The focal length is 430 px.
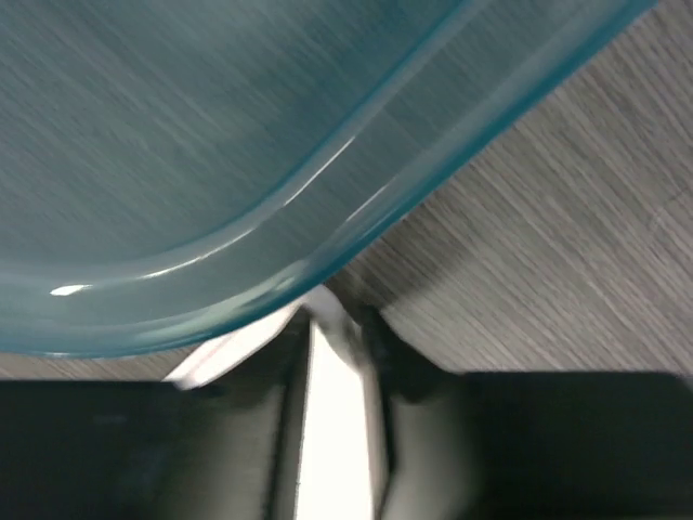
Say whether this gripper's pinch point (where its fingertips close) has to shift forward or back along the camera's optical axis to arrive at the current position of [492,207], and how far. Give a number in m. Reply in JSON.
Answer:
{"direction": "back", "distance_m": 0.019}

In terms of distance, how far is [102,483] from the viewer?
0.095 feet

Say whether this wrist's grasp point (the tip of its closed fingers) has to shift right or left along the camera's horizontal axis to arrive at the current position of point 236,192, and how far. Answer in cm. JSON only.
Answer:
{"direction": "left", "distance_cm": 3.3}

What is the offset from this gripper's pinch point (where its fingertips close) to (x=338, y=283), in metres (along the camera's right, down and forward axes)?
(0.000, -0.011, 0.001)

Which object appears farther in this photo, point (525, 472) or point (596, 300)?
point (596, 300)

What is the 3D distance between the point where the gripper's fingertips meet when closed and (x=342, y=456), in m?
0.080

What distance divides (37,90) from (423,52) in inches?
4.78

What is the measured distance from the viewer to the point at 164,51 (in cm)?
12.3

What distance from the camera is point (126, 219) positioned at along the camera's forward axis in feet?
0.495

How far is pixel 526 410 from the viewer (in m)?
0.033

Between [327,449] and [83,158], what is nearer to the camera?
[83,158]

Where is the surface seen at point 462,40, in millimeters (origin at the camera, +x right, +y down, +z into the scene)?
(31, -59, 111)

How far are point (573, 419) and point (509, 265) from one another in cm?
11.2

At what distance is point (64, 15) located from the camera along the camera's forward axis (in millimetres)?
123

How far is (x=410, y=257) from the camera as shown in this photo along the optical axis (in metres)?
0.142

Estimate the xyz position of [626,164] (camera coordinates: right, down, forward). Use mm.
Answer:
(79, -28, 120)

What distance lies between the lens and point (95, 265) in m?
0.162

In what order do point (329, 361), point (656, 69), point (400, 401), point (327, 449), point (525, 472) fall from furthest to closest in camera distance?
point (327, 449)
point (329, 361)
point (656, 69)
point (400, 401)
point (525, 472)

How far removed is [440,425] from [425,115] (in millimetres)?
98

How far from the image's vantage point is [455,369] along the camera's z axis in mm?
160

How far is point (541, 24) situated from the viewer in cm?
10.7

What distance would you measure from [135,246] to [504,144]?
0.428ft

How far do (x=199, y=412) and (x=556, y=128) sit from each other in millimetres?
119

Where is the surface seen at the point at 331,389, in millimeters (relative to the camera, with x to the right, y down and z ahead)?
(-6, 52, 172)

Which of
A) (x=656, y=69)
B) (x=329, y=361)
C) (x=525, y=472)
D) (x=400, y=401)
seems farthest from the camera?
(x=329, y=361)

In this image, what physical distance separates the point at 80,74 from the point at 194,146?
0.040 meters

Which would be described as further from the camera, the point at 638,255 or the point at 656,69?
the point at 638,255
